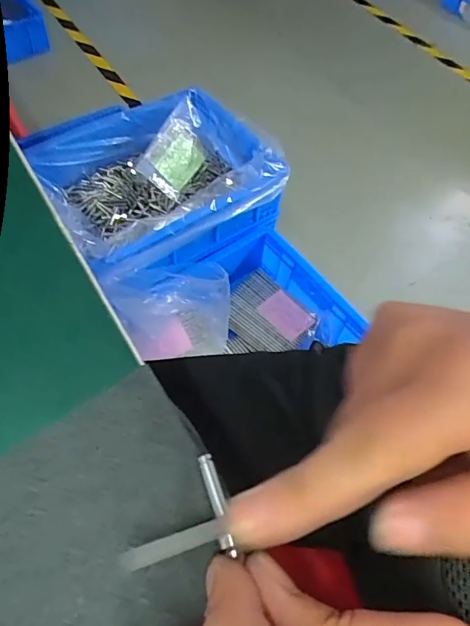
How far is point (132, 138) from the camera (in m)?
0.80
